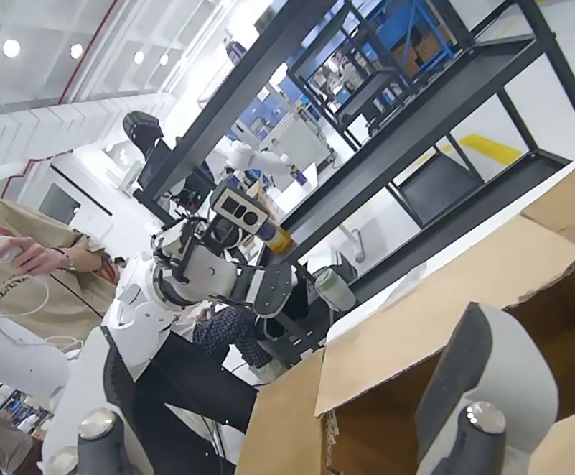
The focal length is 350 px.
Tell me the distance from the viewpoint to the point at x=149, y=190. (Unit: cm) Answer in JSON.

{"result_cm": 76.7}

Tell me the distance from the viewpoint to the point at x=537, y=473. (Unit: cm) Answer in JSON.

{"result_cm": 12.4}

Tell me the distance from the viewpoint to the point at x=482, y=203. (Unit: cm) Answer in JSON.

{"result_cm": 95.2}

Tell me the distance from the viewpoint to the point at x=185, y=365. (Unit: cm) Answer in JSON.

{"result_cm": 91.1}

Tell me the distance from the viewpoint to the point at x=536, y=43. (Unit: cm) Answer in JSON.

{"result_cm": 61.4}

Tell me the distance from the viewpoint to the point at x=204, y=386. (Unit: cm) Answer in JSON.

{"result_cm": 92.6}

